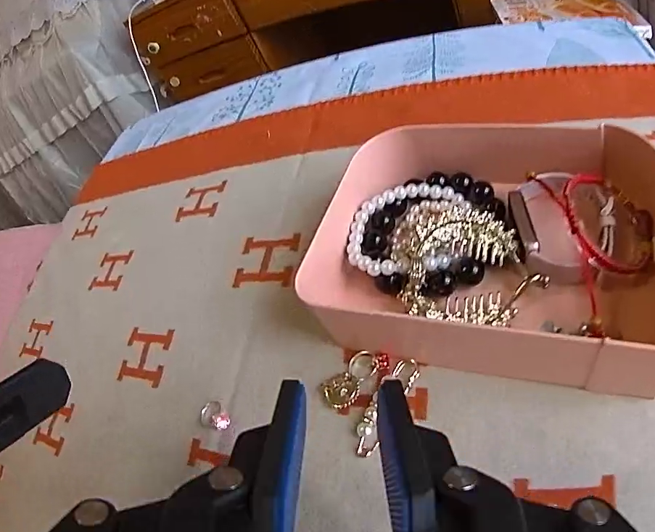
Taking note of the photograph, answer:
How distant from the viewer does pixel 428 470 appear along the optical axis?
0.08m

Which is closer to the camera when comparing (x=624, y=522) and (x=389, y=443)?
(x=624, y=522)

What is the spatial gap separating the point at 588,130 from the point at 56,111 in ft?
4.95

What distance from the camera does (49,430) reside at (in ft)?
0.94

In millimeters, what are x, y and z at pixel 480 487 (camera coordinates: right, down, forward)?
(29, 42, 74)

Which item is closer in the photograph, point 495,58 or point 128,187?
point 495,58

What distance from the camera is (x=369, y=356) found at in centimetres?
22.8

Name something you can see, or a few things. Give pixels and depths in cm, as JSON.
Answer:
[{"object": "pink stone", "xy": [214, 417], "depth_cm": 23.9}, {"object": "pink rectangular plastic tray", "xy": [491, 351], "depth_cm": 17.8}]

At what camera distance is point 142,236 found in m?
0.39

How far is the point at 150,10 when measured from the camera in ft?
3.17

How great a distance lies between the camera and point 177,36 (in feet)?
3.37

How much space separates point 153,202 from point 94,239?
82mm

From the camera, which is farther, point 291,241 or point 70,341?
point 70,341

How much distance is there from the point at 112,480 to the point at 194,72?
1136mm

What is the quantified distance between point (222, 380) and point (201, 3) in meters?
1.03

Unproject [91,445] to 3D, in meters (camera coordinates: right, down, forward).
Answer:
(-0.167, 0.125, 0.262)

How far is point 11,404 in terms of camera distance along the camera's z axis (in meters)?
0.11

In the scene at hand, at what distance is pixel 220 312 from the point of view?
0.29 meters
